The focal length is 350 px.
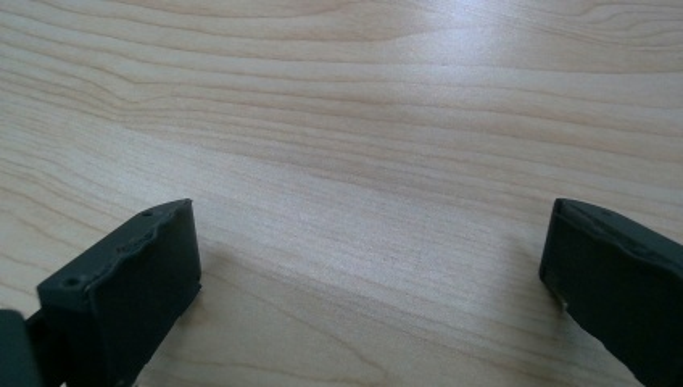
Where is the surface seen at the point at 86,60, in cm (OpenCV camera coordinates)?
(-9.7, -5.0, 13.2)

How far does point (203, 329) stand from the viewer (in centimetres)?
9.2

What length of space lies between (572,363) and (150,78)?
0.523 ft

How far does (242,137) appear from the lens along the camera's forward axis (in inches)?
4.60

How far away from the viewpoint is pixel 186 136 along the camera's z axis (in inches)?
4.61

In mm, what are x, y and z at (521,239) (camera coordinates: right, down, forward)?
(53, 14, 102)

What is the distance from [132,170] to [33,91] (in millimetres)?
55

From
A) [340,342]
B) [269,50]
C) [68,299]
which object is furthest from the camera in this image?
[269,50]

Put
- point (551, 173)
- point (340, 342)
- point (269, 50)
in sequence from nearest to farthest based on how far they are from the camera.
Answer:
point (340, 342), point (551, 173), point (269, 50)

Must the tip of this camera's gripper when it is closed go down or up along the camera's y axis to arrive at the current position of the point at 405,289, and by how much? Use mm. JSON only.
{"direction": "down", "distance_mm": 20}

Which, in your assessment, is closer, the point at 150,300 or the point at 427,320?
the point at 150,300

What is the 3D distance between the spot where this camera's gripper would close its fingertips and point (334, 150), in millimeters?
23

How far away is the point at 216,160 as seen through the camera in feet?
0.371

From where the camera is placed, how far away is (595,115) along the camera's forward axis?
0.121 meters

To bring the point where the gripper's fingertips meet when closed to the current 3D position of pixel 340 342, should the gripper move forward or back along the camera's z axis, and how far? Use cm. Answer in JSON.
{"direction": "back", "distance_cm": 2.2}

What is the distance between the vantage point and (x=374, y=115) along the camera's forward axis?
4.74 inches

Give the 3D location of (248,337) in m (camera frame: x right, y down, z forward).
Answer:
(-0.024, 0.038, 0.091)

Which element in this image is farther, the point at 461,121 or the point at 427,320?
the point at 461,121

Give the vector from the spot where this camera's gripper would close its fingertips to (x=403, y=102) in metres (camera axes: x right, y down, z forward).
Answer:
(0.013, -0.038, 0.010)

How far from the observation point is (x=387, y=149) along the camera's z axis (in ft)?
0.376

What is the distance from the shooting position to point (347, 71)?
12.9cm

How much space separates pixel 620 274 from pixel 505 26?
112 millimetres

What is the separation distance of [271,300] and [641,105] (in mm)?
141

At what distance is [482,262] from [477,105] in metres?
0.056

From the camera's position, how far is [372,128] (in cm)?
11.8
